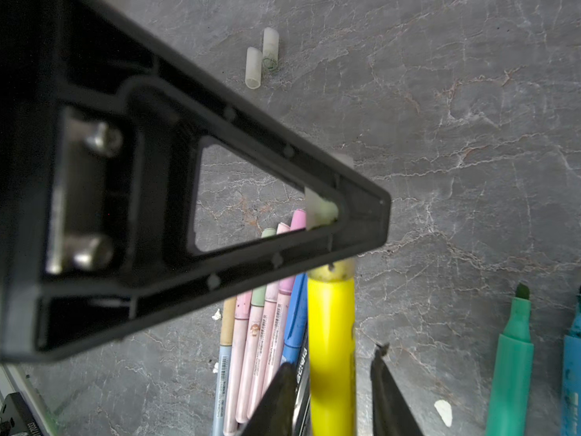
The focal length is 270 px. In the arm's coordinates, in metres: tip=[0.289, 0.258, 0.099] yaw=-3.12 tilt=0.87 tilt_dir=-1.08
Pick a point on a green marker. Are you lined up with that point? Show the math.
Green marker: at (512, 374)
Going straight down, the gripper lands at: (391, 347)
Offset right in the picture ≈ 0.062 m
Offset up in the picture ≈ -0.007 m
Picture right, in the arm's axes = (cos(yaw), sin(yaw)) = (cos(-3.12), sin(-3.12)) = (-1.000, -0.022)
Picture up, in the arm's axes = (-sin(yaw), cos(yaw)) = (0.022, -1.000)
Move = offset right × picture right + offset up × picture up = 0.062 × (-1.000, -0.022) + (-0.007) × (0.022, -1.000) = (-0.062, 0.006) m
Goal = tip + move = (0.289, 0.258) + (-0.062, 0.006) = (0.227, 0.264) m
Length of the move = √((-0.062)² + 0.006²) = 0.062 m
Lined up (within 0.02 m)? 0.062 ≥ 0.02, so no
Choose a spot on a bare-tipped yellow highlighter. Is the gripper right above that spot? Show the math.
Bare-tipped yellow highlighter: at (332, 278)
Going straight down, the gripper lands at: (391, 347)
Offset right in the picture ≈ 0.015 m (as if seen from straight overhead; perspective puts the point's pixel left of the landing spot)
Offset up in the picture ≈ 0.031 m
Picture right, in the arm's axes = (cos(yaw), sin(yaw)) = (cos(-3.12), sin(-3.12)) = (-1.000, -0.022)
Picture up, in the arm's axes = (-sin(yaw), cos(yaw)) = (0.022, -1.000)
Move = offset right × picture right + offset up × picture up = 0.015 × (-1.000, -0.022) + 0.031 × (0.022, -1.000) = (-0.014, -0.031) m
Goal = tip + move = (0.289, 0.258) + (-0.014, -0.031) = (0.275, 0.227) m
Length of the move = √((-0.014)² + (-0.031)²) = 0.034 m
Lined up (within 0.02 m)? 0.034 ≥ 0.02, so no
